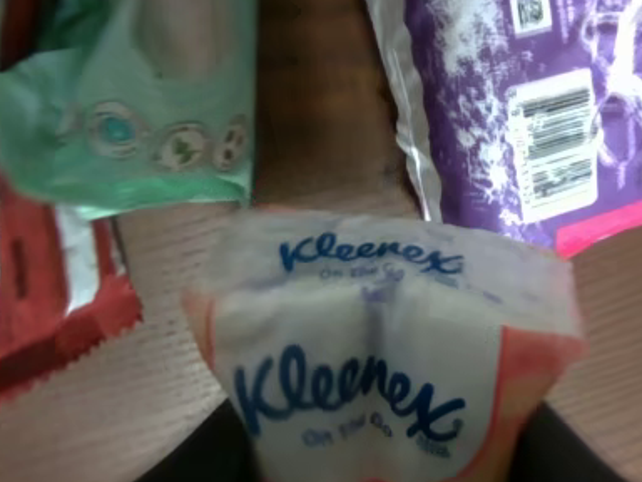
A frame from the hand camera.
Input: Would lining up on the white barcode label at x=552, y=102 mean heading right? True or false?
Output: true
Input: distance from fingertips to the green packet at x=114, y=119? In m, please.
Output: 0.074 metres
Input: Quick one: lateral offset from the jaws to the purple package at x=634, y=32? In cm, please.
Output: right by 5.4 centimetres
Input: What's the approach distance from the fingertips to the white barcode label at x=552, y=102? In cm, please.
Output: 4.2 centimetres
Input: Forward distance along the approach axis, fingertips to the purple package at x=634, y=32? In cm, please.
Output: 4.4 centimetres
